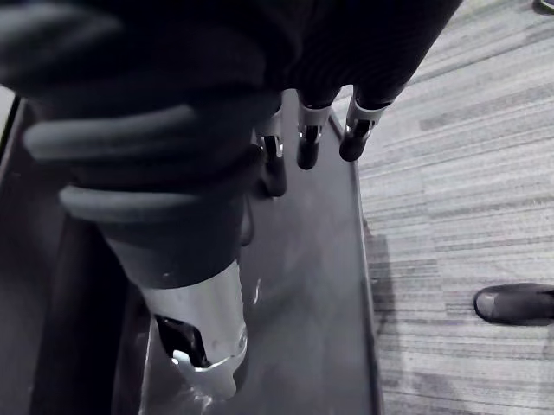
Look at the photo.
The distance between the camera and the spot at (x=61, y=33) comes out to 33 millimeters.
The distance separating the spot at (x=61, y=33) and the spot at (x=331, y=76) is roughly 65 millimeters.
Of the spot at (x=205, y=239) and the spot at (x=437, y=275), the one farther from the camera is the spot at (x=437, y=275).
